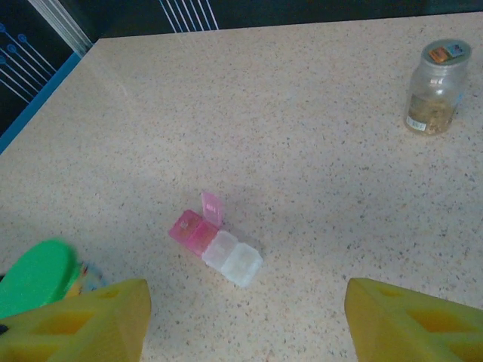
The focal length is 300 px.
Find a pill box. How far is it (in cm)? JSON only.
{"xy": [217, 247], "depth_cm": 32.2}
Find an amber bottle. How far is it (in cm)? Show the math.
Location: (432, 87)
Opposite edges: (428, 134), (446, 38)
Span in the image = sqrt((446 - 428)^2 + (134 - 38)^2) = 98 px
Real span ≈ 9.8 cm
Depth = focal length * real span / span in the image = 300 * 9.8 / 98 = 30.0 cm
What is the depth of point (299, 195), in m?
0.350
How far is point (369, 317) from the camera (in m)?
0.076
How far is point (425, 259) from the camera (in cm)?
27.5
